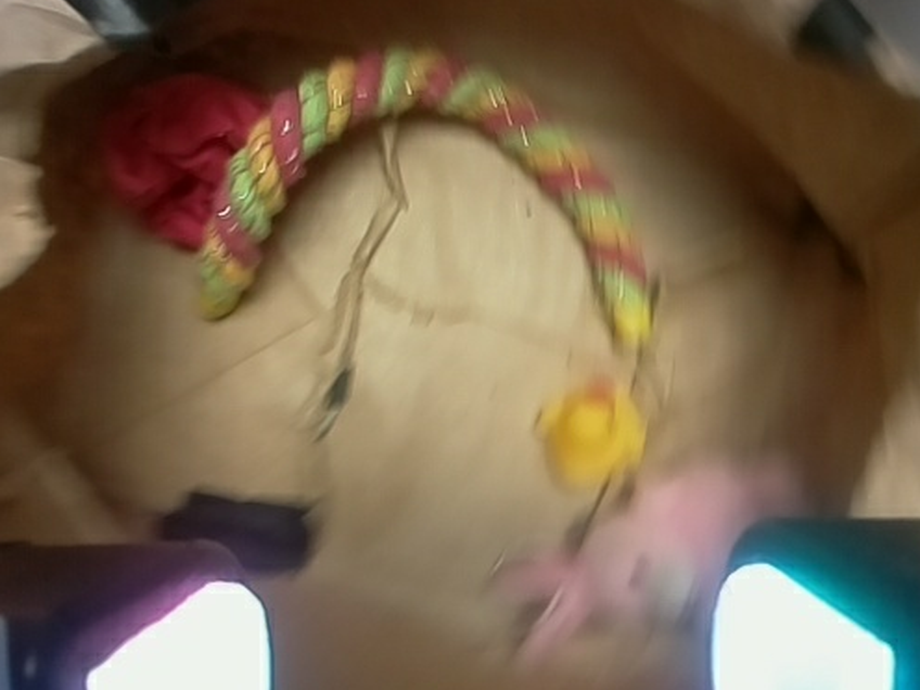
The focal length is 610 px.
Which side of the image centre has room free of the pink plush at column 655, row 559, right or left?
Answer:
left
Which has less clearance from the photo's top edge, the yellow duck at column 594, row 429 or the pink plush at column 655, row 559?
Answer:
the yellow duck
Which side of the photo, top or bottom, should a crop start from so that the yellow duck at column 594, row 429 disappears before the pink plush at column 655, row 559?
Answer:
top
